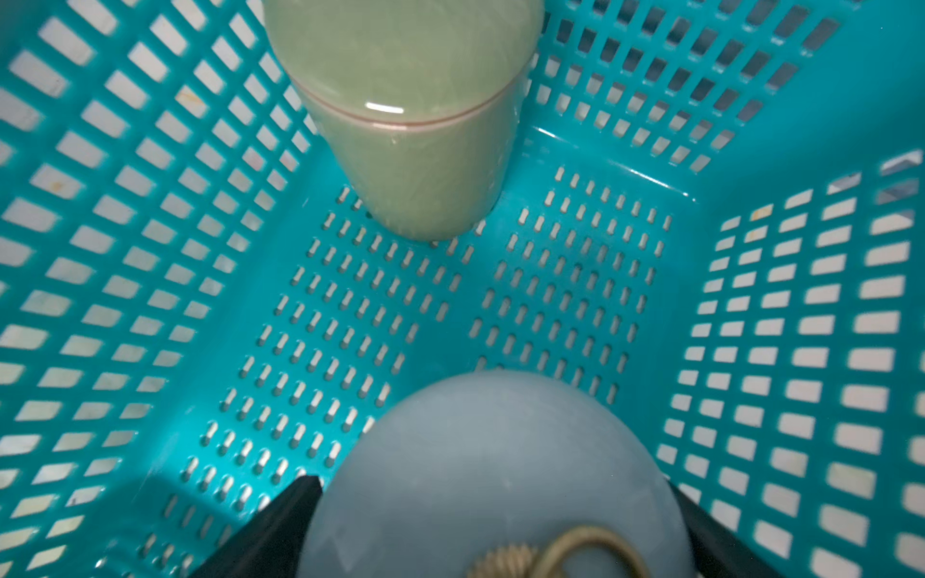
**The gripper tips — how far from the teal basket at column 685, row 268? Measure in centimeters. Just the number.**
15.6

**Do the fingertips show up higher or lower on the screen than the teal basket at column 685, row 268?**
lower

